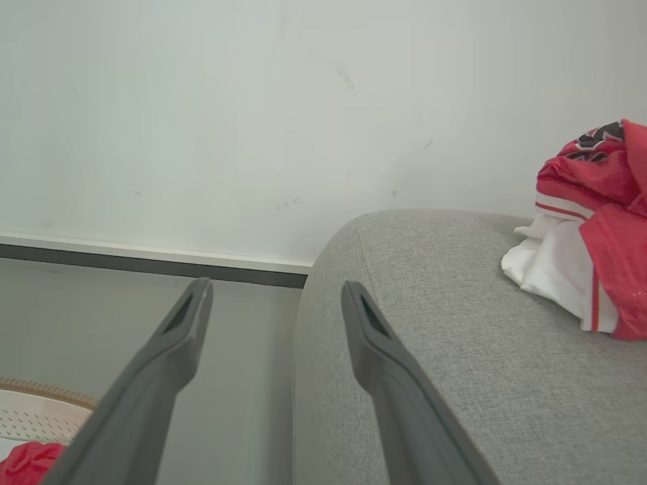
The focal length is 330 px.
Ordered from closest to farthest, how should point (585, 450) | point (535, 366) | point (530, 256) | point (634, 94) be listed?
point (585, 450) < point (535, 366) < point (530, 256) < point (634, 94)

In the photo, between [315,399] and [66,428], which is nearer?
[315,399]

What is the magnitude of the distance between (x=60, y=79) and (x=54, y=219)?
10.87 inches

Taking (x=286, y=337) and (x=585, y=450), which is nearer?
(x=585, y=450)

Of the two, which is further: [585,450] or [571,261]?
[571,261]

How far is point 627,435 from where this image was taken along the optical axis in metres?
0.165

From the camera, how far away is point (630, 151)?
23.8 centimetres

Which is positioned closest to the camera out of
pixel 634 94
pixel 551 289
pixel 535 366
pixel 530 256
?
pixel 535 366

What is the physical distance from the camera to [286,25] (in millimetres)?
475

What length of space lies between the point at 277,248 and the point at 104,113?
1.258 feet

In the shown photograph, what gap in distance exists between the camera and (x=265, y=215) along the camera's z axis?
2.076 ft

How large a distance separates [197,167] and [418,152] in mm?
382

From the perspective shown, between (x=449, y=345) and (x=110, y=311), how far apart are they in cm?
61.3

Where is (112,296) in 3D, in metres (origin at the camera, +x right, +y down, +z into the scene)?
(-0.428, 0.107, 0.611)

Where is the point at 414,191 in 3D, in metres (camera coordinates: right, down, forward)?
(0.163, -0.091, 0.631)

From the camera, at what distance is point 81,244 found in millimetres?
622

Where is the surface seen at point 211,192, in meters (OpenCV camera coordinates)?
(-0.207, -0.093, 0.599)

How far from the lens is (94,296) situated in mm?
600

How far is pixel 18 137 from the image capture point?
0.509 m

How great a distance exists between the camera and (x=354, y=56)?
504 millimetres

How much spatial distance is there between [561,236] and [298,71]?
1.332 feet

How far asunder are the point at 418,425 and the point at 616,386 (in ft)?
0.647

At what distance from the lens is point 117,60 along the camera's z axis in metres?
0.472
